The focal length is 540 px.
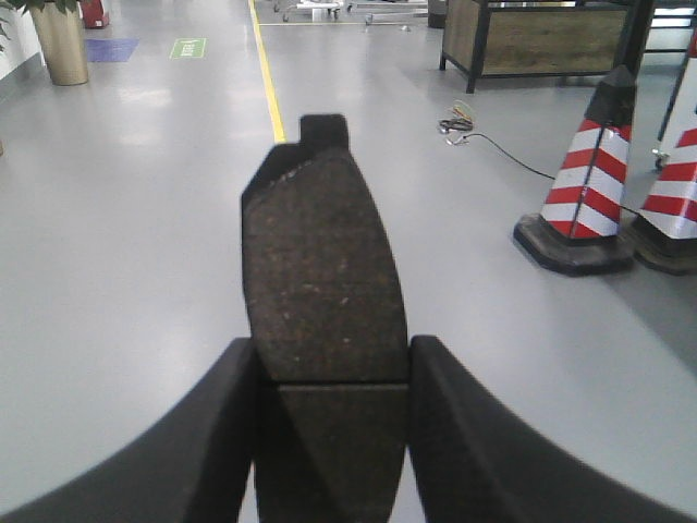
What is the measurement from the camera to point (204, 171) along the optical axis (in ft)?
8.258

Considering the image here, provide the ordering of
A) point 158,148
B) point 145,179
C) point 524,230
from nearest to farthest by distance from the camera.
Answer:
point 524,230
point 145,179
point 158,148

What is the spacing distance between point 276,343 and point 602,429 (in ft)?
4.697

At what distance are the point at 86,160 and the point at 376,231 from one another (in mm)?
2792

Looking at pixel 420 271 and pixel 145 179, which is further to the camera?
pixel 145 179

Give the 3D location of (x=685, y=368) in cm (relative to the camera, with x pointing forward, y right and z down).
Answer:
(149.2, 96.6, 36.0)

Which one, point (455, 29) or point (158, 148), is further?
point (455, 29)

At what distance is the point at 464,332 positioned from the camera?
5.244 feet

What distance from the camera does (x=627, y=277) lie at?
1.860 meters

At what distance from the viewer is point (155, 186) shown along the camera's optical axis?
2.378m

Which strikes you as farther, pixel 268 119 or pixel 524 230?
pixel 268 119

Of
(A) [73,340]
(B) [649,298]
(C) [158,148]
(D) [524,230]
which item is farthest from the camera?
(C) [158,148]

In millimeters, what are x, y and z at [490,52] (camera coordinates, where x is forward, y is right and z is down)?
(3536, 1016, -1215)

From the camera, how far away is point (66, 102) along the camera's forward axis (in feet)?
11.077

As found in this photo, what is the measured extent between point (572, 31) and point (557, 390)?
2921 mm

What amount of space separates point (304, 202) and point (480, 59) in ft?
12.277

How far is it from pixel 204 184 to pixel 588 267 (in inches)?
62.57

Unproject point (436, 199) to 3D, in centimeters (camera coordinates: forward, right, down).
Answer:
(232.6, 43.6, -16.6)

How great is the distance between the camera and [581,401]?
138.5 cm

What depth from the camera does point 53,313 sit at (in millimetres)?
1639

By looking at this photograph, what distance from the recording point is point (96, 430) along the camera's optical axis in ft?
4.185

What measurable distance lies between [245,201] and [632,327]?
5.853ft

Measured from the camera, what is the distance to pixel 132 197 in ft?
7.494
